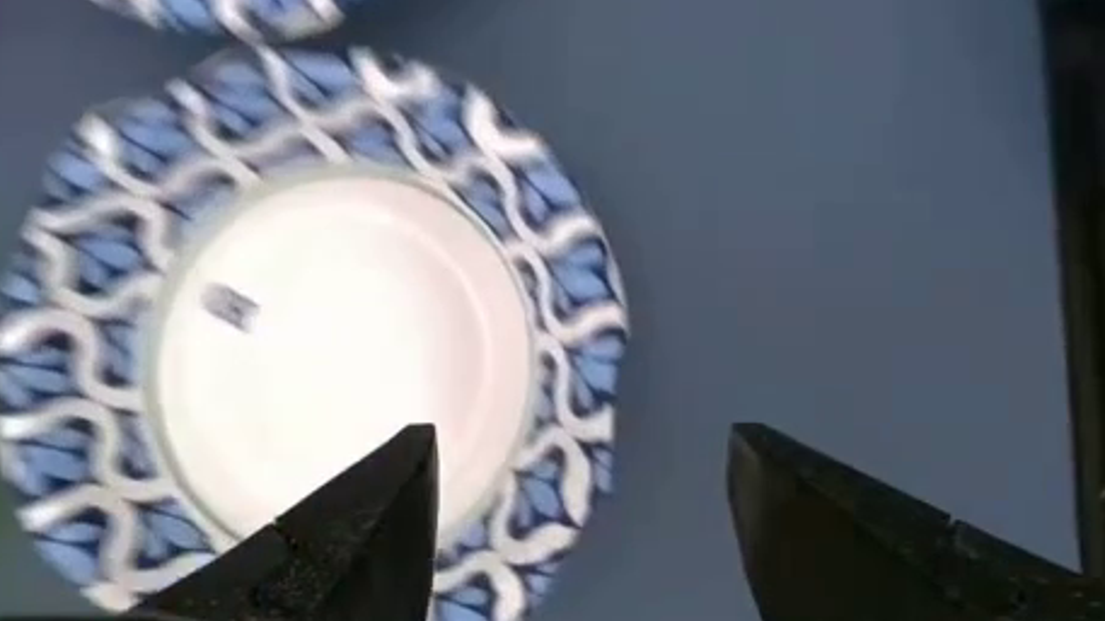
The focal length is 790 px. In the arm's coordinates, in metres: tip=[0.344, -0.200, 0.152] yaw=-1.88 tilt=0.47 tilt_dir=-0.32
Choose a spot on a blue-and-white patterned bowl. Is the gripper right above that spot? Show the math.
Blue-and-white patterned bowl: at (272, 114)
Spot straight below the gripper: (544, 437)
Error right in the image ≈ -0.084 m
Error up in the image ≈ 0.098 m
Image right, in the arm's axes = (cos(yaw), sin(yaw)) = (cos(-1.88), sin(-1.88)) = (-0.304, -0.953)
Image up, in the arm's axes = (-sin(yaw), cos(yaw)) = (0.953, -0.304)
Move = error right × image right + error up × image up = -0.084 × (-0.304, -0.953) + 0.098 × (0.953, -0.304) = (0.119, 0.050) m
Goal = tip + move = (0.344, -0.200) + (0.119, 0.050) = (0.463, -0.150) m
Distance to move = √(0.119² + 0.050²) = 0.129 m
Lined up (within 0.02 m)? 0.129 ≥ 0.02, so no
